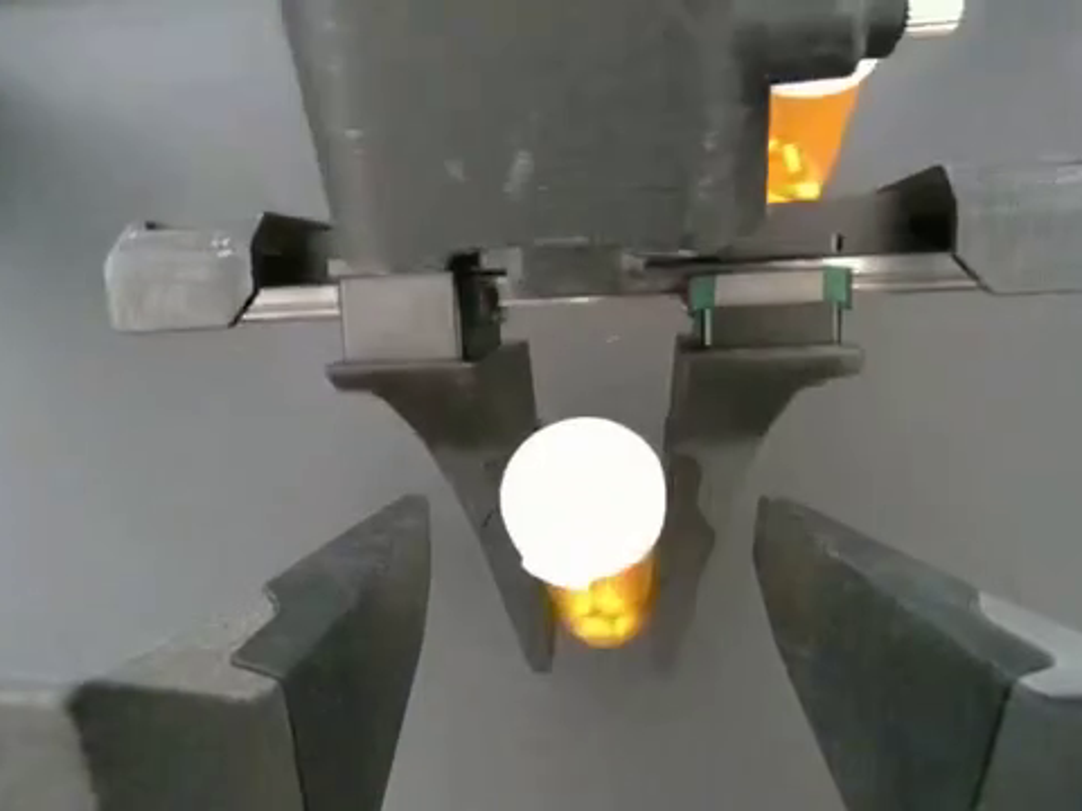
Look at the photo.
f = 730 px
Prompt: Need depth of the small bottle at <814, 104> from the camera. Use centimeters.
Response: 22.7

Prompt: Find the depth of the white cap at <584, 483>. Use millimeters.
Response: 117

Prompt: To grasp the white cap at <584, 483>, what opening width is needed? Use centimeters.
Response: 2.7

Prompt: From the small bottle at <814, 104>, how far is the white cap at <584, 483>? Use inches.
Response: 6.9

